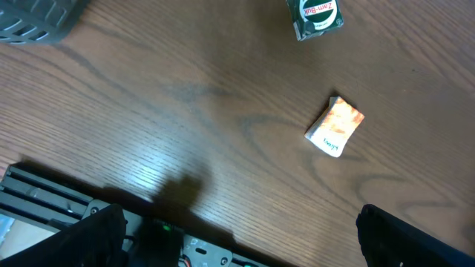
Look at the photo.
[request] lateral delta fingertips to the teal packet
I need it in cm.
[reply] 10.6 centimeters to the right.
